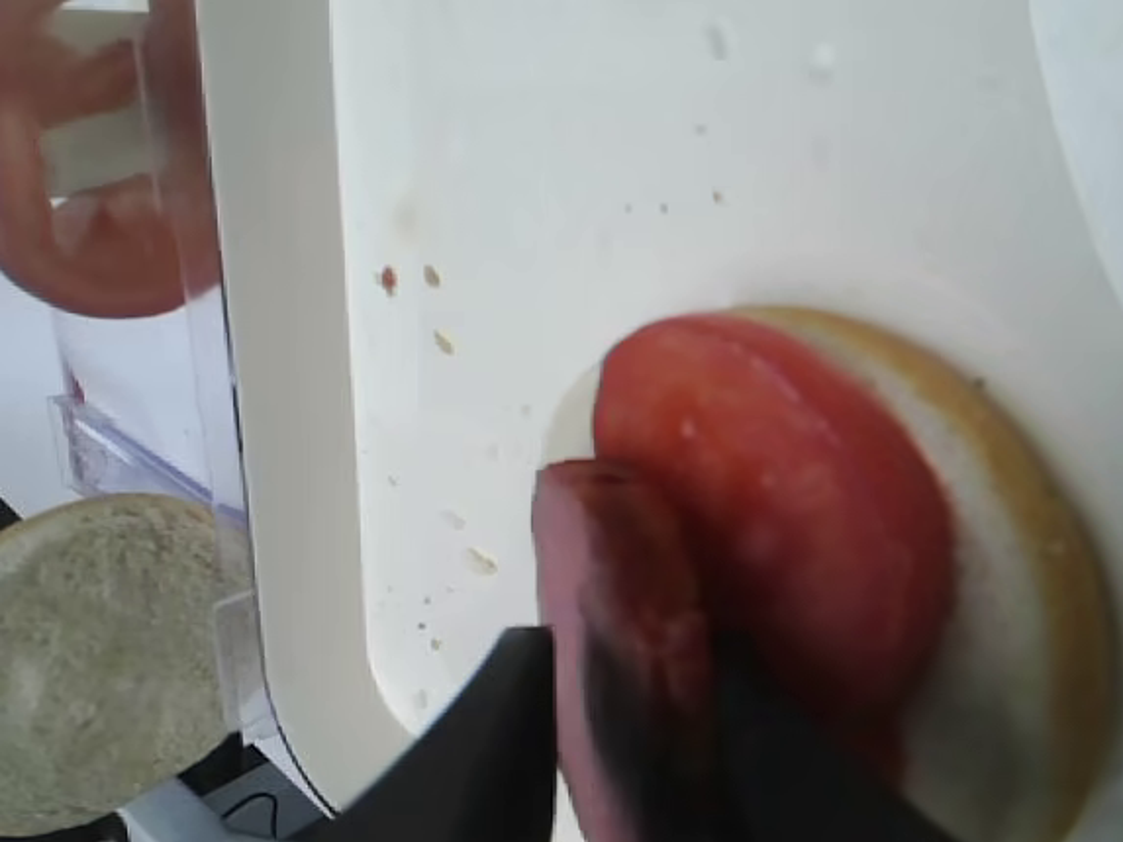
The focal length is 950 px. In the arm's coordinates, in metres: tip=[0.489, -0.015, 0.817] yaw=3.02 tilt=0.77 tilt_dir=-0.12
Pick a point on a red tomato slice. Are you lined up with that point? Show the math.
Red tomato slice: pixel (784, 490)
Where the gripper would land if lowered vertically: (631, 704)
Error right in the image ≈ 0.008 m
Error up in the image ≈ 0.026 m
Image right, in the arm's axes = (cos(yaw), sin(yaw)) = (cos(3.02), sin(3.02)) = (-0.993, 0.121)
Image up, in the arm's axes = (-sin(yaw), cos(yaw)) = (-0.121, -0.993)
Move = error right × image right + error up × image up = 0.008 × (-0.993, 0.121) + 0.026 × (-0.121, -0.993) = (-0.011, -0.025) m
Goal = tip + move = (0.489, -0.015) + (-0.011, -0.025) = (0.478, -0.040) m
Distance to move = √((-0.011)² + (-0.025)²) = 0.027 m
Lined up (within 0.02 m)? 0.027 ≥ 0.02, so no
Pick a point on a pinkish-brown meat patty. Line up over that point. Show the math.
Pinkish-brown meat patty: pixel (628, 666)
Where the gripper would land if lowered vertically: (631, 704)
Error right in the image ≈ 0.007 m
Error up in the image ≈ 0.014 m
Image right, in the arm's axes = (cos(yaw), sin(yaw)) = (cos(3.02), sin(3.02)) = (-0.993, 0.121)
Image up, in the arm's axes = (-sin(yaw), cos(yaw)) = (-0.121, -0.993)
Move = error right × image right + error up × image up = 0.007 × (-0.993, 0.121) + 0.014 × (-0.121, -0.993) = (-0.009, -0.013) m
Goal = tip + move = (0.489, -0.015) + (-0.009, -0.013) = (0.480, -0.028) m
Distance to move = √((-0.009)² + (-0.013)²) = 0.016 m
Lined up already (within 0.02 m)? 0.016 < 0.02, so yes
